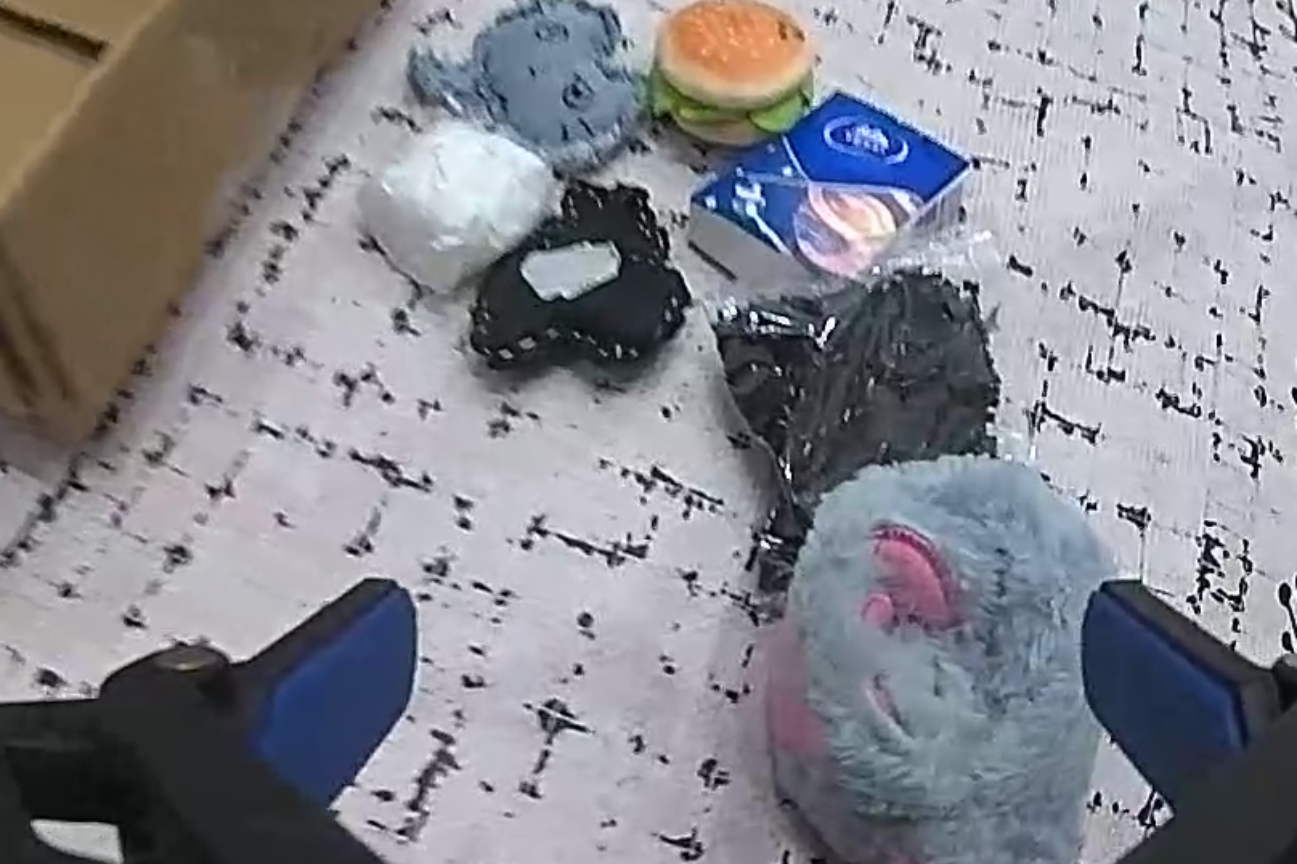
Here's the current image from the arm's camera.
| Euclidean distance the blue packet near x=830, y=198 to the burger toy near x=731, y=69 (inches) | 2 |
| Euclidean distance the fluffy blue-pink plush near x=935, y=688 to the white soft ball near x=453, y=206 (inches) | 7 |
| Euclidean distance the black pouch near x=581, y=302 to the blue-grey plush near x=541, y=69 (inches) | 3 |
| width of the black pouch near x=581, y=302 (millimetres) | 54 |
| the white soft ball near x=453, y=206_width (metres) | 0.05 |
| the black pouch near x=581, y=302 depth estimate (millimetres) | 298 |
